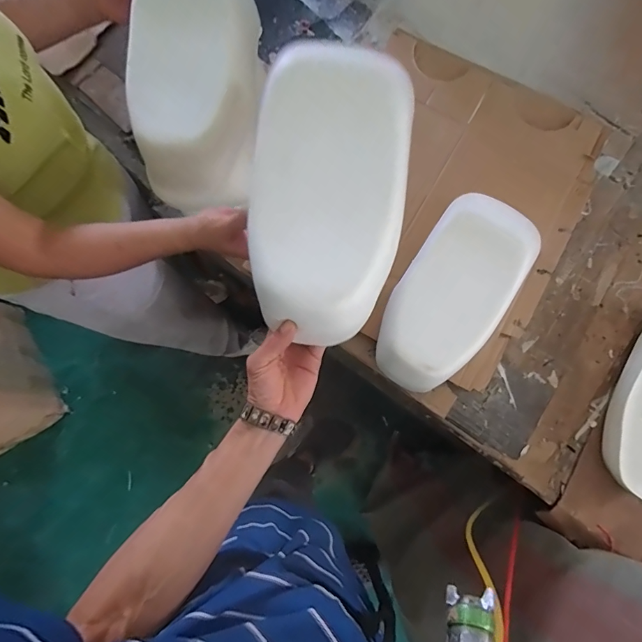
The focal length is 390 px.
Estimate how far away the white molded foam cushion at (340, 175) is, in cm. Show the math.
Edges: (340, 43), (306, 345)
Physical size ≈ 34.7 cm
Size in the image = √((340 - 306)² + (345 - 43)²) = 304 px
Depth = focal length · physical size / size in the image = 390 · 34.7 / 304 = 44.5 cm
